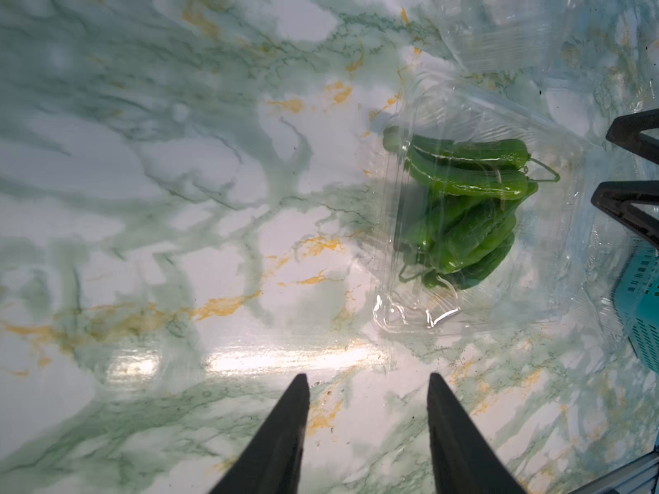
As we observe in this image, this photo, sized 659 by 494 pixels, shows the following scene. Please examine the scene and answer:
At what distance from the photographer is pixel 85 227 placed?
0.149m

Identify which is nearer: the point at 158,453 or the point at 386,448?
the point at 158,453

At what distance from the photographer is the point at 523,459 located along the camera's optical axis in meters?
0.324

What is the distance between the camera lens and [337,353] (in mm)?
210

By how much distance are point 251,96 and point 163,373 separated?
0.155m

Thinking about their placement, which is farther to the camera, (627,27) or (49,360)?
(627,27)

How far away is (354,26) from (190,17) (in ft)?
0.304

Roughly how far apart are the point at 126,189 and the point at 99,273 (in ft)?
0.137

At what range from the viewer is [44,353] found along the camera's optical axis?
155 millimetres

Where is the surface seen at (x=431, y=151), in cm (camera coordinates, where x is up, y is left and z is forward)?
(6.1, -6.9, 17.7)

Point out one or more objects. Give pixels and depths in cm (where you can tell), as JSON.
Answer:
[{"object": "clear plastic container", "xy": [425, 315]}, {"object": "peppers", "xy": [464, 200], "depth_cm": 17.9}]

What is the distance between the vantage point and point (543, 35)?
0.734 ft

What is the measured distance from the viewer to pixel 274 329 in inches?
7.49

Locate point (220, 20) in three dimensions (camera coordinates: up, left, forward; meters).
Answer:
(0.113, 0.057, 0.149)

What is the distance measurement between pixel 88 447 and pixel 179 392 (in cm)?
4.5

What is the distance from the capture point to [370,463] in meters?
0.240

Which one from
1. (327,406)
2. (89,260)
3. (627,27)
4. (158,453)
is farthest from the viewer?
(627,27)

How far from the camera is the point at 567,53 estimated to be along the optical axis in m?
0.238
